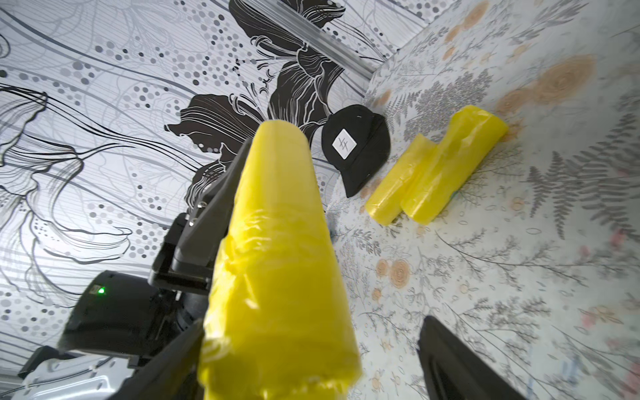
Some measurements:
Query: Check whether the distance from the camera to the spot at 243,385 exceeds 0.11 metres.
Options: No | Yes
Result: No
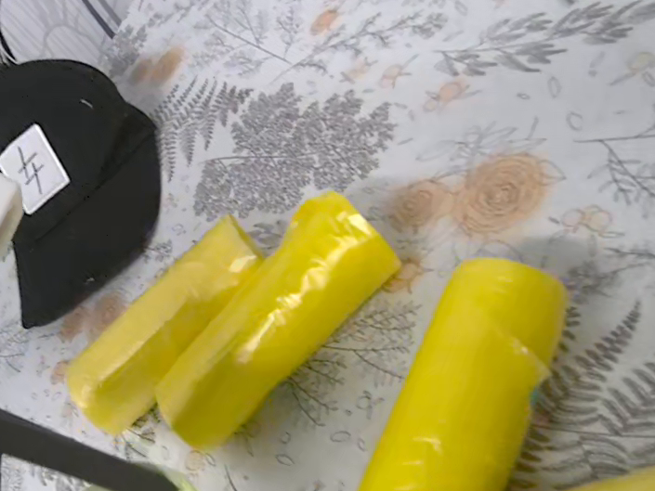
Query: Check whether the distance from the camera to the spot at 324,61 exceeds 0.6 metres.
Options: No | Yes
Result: No
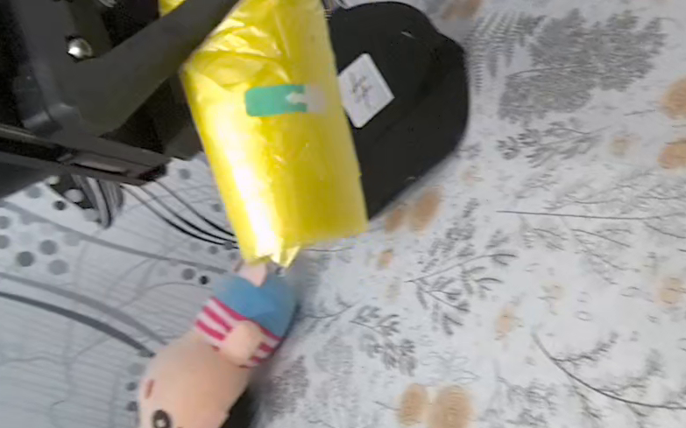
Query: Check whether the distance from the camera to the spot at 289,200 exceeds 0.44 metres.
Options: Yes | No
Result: No
